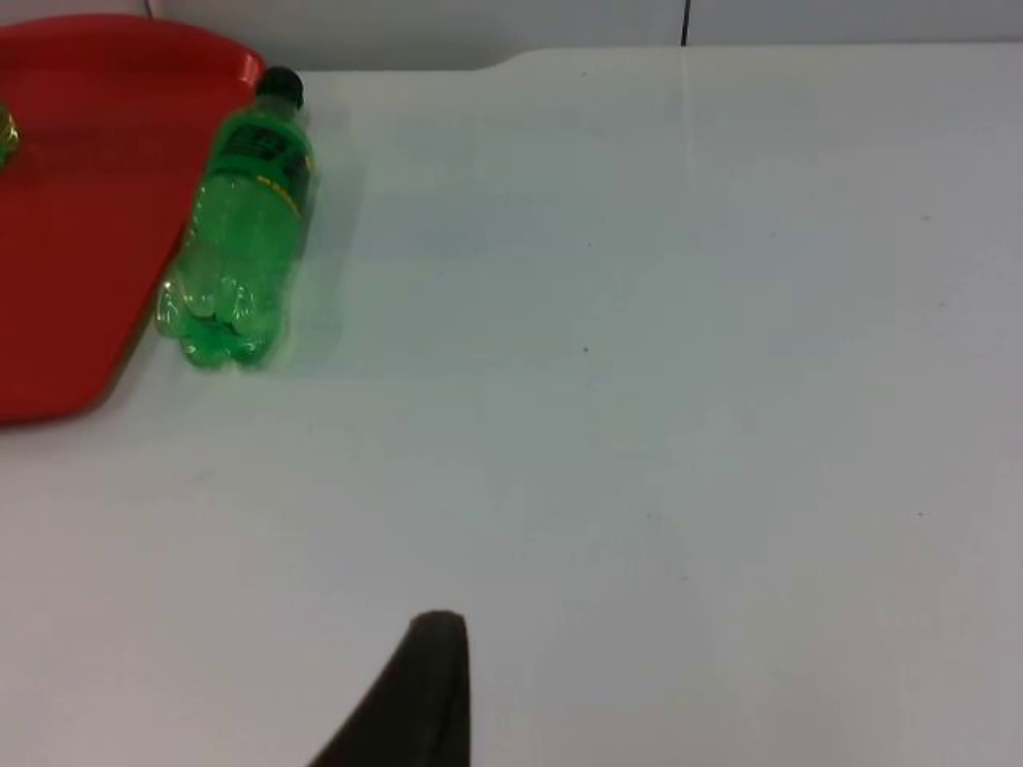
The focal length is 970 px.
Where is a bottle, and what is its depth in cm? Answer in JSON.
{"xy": [221, 296], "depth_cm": 50.5}
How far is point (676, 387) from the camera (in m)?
0.52
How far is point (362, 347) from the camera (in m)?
0.54
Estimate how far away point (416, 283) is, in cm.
57.5
